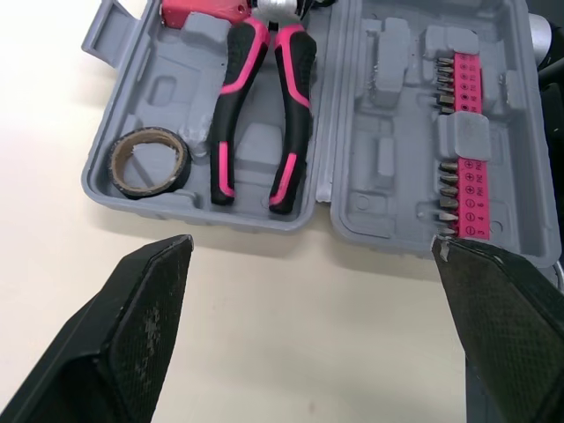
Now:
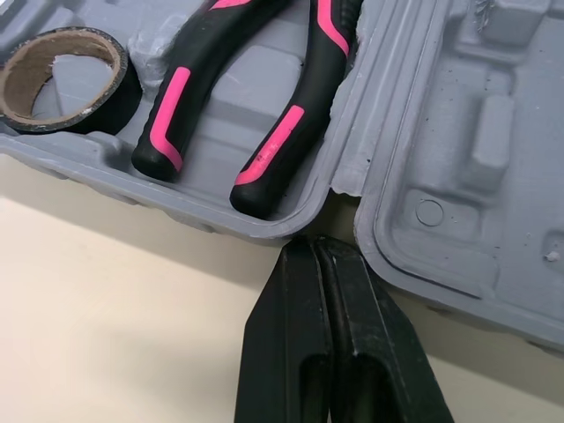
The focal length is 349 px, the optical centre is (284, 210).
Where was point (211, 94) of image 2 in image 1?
[235, 156]
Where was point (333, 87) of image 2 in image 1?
[306, 143]
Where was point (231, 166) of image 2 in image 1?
[257, 196]
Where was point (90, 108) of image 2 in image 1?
[174, 177]
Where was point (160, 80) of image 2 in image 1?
[205, 152]
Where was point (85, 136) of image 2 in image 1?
[175, 193]
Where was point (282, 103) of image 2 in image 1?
[276, 156]
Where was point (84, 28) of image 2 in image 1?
[151, 128]
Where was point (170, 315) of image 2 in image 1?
[242, 280]
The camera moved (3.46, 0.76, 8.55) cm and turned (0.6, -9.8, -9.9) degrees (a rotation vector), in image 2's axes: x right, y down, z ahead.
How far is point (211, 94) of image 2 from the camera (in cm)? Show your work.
Match in image 1: (235, 156)
Lens distortion: small
Without the rotation = (235, 156) rotated by (-0.6, 9.8, 9.9) degrees = (304, 158)
Shift in x = 304 - 211 = 93 px
Pixels from centre = 304 - 284 = 20 px
Depth = (focal length * move right - pixels from centre * move ahead) / shift = (349 * 3.46 - 20 * 8.55) / 93 = (1207.54 - 171) / 93 = 1036.54 / 93 = 11.1 cm
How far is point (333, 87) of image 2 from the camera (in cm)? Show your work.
Match in image 1: (306, 143)
Lens distortion: small
Without the rotation = (306, 143) rotated by (-0.6, 9.8, 9.9) degrees = (378, 155)
Shift in y = 155 - 87 = 68 px
Pixels from centre = 155 - 210 = -55 px
Depth = (focal length * move down - pixels from centre * move ahead) / shift = (349 * 0.76 - (-55) * 8.55) / 68 = (265.24 - (-470.25)) / 68 = 735.49 / 68 = 10.8 cm
